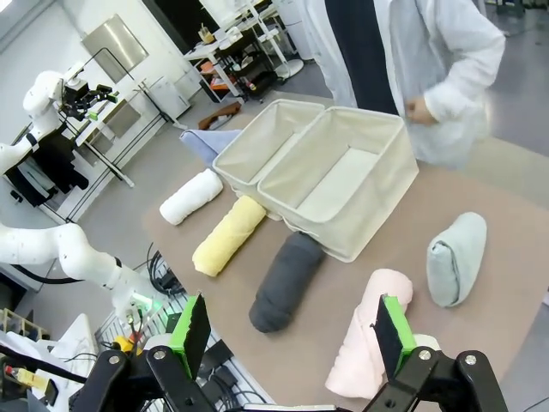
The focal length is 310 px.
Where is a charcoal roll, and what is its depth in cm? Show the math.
Location: (285, 281)
Edges: (259, 331), (311, 237)
Size in pixels = sqrt((311 - 259)**2 + (331 - 237)**2) = 107 px
Actual size ~ 20.7 cm
Distance from the camera = focal length * actual size / size in pixels = 310 * 20.7 / 107 = 60.0 cm
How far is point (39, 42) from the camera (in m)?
2.709
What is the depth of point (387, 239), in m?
0.598
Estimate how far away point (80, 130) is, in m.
3.527
